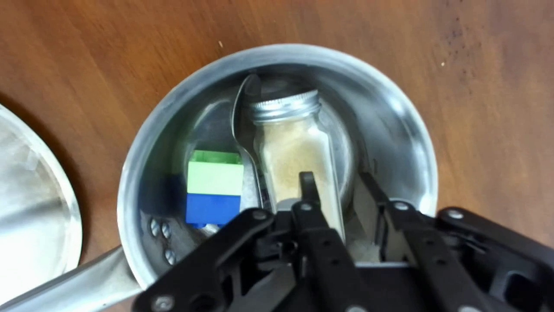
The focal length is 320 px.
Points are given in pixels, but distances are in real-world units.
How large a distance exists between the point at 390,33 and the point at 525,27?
112 mm

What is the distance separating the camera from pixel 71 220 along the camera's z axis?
20.8 centimetres

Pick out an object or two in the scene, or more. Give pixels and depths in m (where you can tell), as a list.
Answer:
- silver pot (285, 54): 0.133 m
- green-and-blue toy blocks (215, 178): 0.182 m
- spoon (245, 140)
- spice bottle (294, 156): 0.175 m

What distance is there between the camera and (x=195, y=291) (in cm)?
8.4

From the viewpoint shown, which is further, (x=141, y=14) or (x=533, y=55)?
(x=533, y=55)

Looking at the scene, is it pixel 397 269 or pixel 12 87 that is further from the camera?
pixel 12 87

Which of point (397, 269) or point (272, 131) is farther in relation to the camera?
point (272, 131)

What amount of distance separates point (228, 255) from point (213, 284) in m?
0.012

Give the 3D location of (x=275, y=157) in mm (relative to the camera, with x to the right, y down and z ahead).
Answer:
(-3, 0, 178)

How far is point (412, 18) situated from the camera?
0.739ft

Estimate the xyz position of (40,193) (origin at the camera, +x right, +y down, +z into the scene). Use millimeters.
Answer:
(-153, 23, 203)

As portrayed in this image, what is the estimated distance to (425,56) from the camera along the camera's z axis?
0.234m

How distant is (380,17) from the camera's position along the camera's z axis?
0.221 metres

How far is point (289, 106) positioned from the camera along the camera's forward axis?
0.167 meters

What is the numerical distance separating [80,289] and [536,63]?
13.47 inches

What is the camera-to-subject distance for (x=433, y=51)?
234 millimetres

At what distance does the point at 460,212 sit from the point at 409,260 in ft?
0.134

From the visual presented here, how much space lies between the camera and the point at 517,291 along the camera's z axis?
0.099 m
